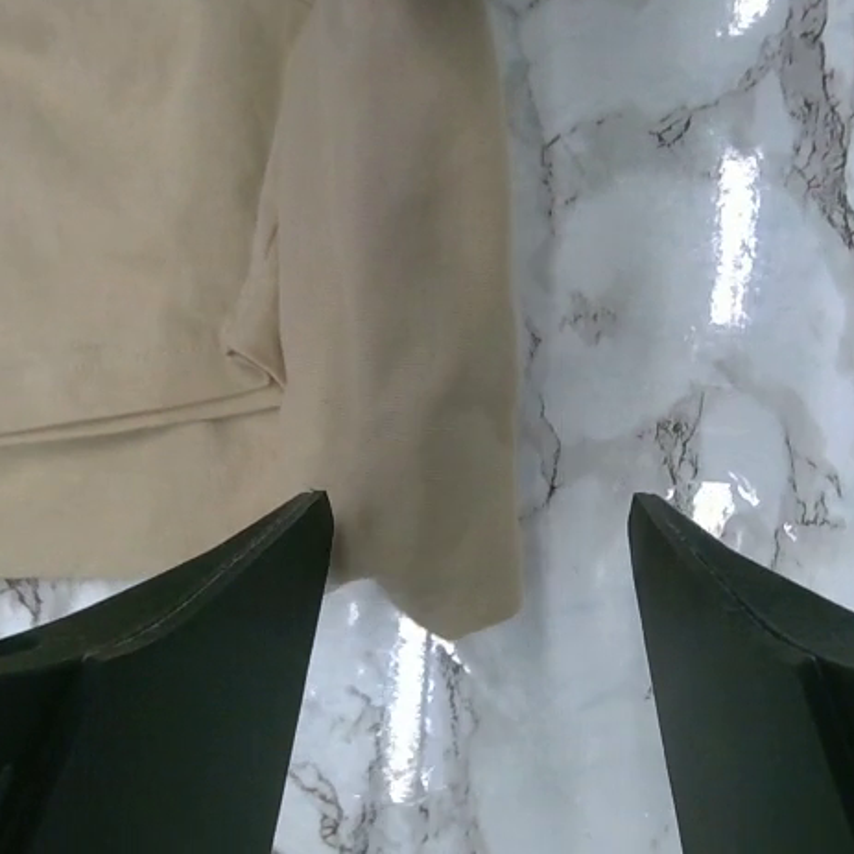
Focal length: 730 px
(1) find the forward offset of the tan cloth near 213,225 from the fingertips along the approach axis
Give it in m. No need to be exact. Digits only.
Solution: 0.10
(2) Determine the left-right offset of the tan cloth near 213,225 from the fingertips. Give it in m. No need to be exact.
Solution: 0.08 to the left
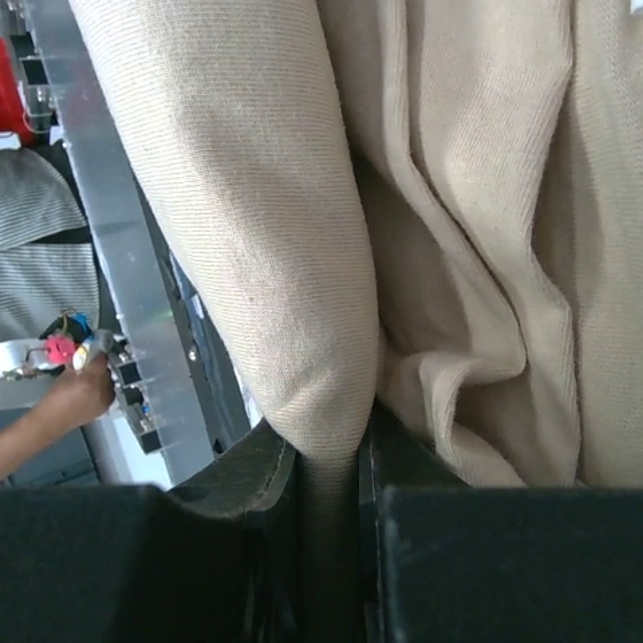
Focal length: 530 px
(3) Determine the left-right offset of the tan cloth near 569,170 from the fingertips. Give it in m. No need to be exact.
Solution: 0.04 to the right
